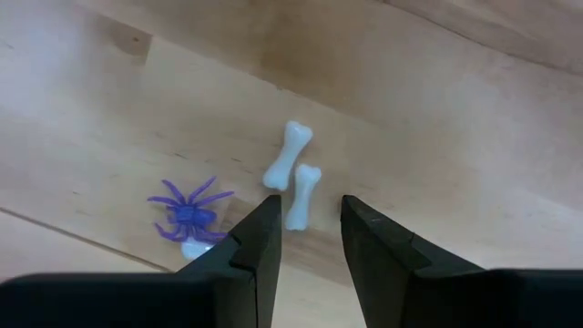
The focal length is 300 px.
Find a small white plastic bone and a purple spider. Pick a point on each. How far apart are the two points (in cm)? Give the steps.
Small white plastic bone: at (298, 135), depth: about 10.5 cm
Purple spider: at (191, 218), depth: about 11.5 cm
Offset in the image plane: about 5.2 cm
Depth offset = 11.5 - 10.5 = 1.0 cm
Distance = sqrt(offset in the image plane^2 + depth offset^2) = sqrt(5.2^2 + 1.0^2) = 5.3 cm
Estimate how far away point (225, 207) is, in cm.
11.4
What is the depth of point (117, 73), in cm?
10.3
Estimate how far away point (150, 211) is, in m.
0.116
